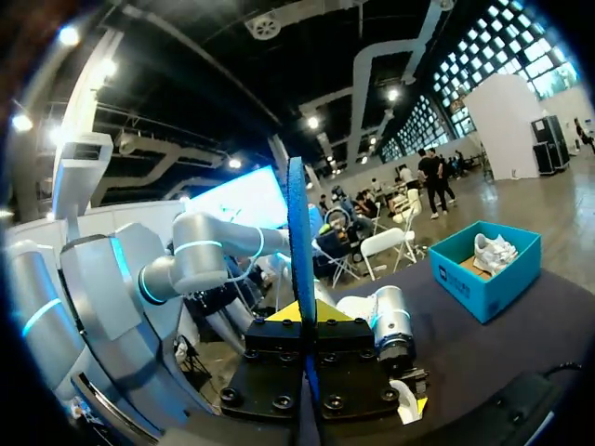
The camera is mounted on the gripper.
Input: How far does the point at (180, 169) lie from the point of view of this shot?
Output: 14.5 feet.
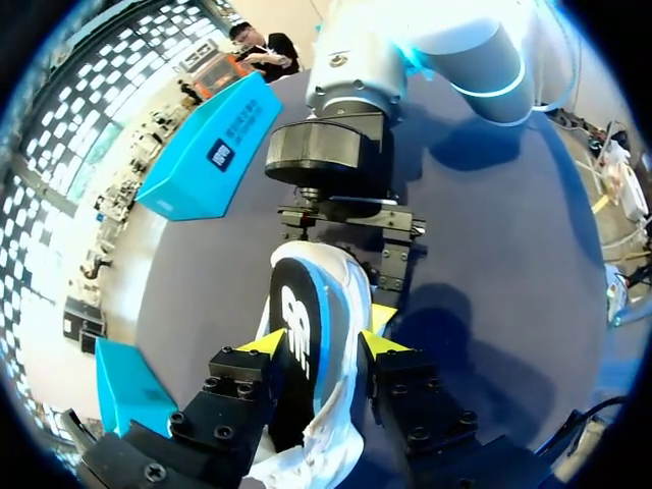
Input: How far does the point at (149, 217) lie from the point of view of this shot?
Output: 10.7 feet.
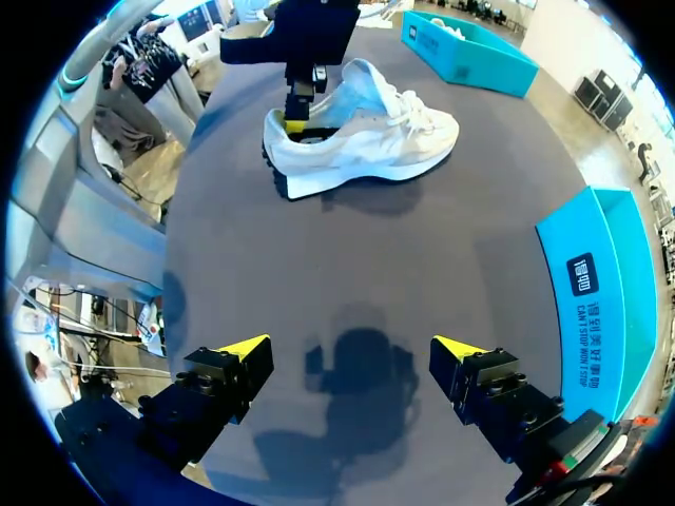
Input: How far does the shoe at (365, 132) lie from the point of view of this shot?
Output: 0.7 feet.
